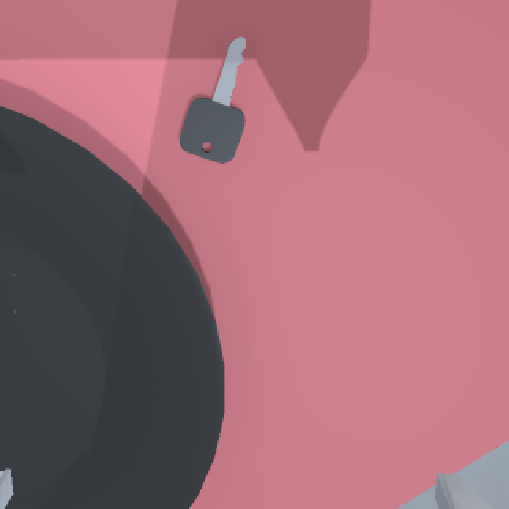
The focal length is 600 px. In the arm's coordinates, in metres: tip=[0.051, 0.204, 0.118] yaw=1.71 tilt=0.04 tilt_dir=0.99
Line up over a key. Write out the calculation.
Key: pixel (216, 115)
Going straight down, the gripper lands at: (241, 267)
Offset right in the image: about -0.009 m
Offset up in the image: about 0.061 m
Image right, in the arm's axes = (cos(yaw), sin(yaw)) = (cos(1.71), sin(1.71)) = (-0.139, 0.990)
Image up, in the arm's axes = (-sin(yaw), cos(yaw)) = (-0.990, -0.139)
Move = offset right * image right + offset up * image up = -0.009 * (-0.139, 0.990) + 0.061 * (-0.990, -0.139) = (-0.059, -0.017) m
Target = tip + move = (0.051, 0.204) + (-0.059, -0.017) = (-0.008, 0.187) m
Distance to move = sqrt((-0.059)^2 + (-0.017)^2) = 0.061 m
Already lined up (within 0.02 m)? 0.061 >= 0.02, so no
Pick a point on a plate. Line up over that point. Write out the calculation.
Plate: pixel (13, 347)
Going straight down, the gripper lands at: (241, 267)
Offset right in the image: about -0.091 m
Offset up in the image: about -0.033 m
Image right, in the arm's axes = (cos(yaw), sin(yaw)) = (cos(1.71), sin(1.71)) = (-0.139, 0.990)
Image up, in the arm's axes = (-sin(yaw), cos(yaw)) = (-0.990, -0.139)
Move = offset right * image right + offset up * image up = -0.091 * (-0.139, 0.990) + (-0.033) * (-0.990, -0.139) = (0.045, -0.086) m
Target = tip + move = (0.051, 0.204) + (0.045, -0.086) = (0.096, 0.118) m
Distance to move = sqrt(0.045^2 + (-0.086)^2) = 0.097 m
Already lined up (within 0.02 m)? 0.097 >= 0.02, so no
